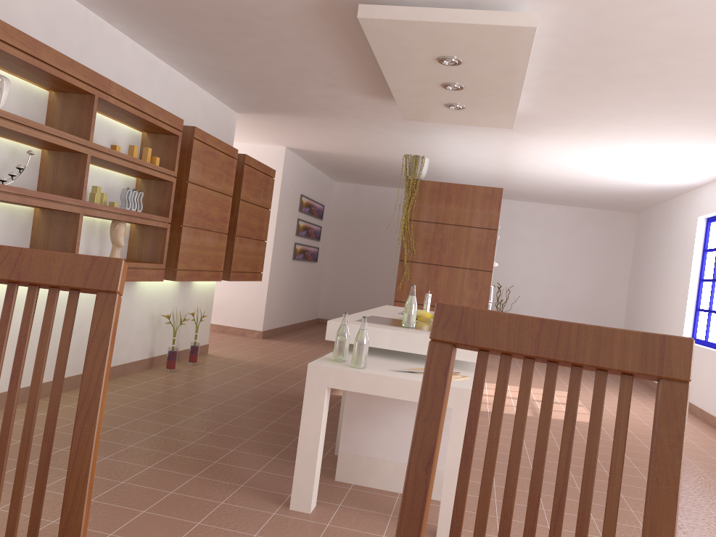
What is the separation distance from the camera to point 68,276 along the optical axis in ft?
3.31

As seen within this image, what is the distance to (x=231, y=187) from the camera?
577 cm

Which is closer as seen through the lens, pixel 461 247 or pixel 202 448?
pixel 202 448

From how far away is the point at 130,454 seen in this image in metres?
3.26

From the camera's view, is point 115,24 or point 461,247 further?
point 461,247

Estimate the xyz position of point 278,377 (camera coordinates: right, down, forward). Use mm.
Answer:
(-722, 987, 5818)

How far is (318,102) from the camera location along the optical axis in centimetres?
575

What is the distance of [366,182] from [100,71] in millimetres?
6764

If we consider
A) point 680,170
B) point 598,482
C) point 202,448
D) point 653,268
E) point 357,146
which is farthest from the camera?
point 653,268

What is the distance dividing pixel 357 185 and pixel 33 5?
778 centimetres

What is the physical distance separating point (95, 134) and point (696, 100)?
4026mm

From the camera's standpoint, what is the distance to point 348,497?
3.06 m

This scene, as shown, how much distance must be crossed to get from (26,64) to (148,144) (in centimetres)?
159

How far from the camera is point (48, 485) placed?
274 centimetres

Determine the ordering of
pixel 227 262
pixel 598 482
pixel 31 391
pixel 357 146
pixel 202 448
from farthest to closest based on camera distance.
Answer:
1. pixel 357 146
2. pixel 227 262
3. pixel 598 482
4. pixel 202 448
5. pixel 31 391

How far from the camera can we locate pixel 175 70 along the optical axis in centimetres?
527

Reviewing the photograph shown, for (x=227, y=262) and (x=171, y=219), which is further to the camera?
(x=227, y=262)

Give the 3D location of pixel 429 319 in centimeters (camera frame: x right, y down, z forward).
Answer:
(44, 31, 396)

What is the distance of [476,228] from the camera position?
6.14 meters

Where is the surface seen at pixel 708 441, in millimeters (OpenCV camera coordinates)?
(2953, 1458, 5435)

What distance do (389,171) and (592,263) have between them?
12.4 feet

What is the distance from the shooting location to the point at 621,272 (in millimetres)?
10356

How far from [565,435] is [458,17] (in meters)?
2.79
